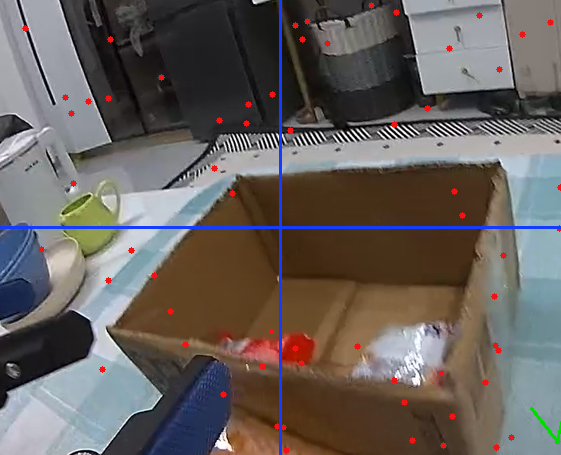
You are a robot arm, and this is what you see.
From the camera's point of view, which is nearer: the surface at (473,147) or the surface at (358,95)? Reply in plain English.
The surface at (473,147).
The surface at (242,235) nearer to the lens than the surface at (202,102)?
Yes.
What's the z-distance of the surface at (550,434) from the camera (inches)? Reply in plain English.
It's about 8.3 in away.
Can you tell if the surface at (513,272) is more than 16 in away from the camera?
No.
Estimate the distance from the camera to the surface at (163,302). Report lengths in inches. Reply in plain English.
11.5 in.
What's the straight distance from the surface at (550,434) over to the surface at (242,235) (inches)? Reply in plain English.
Roughly 9.5 in in a straight line.
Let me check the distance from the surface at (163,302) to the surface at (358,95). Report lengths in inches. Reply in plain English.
My estimate is 76.3 in.
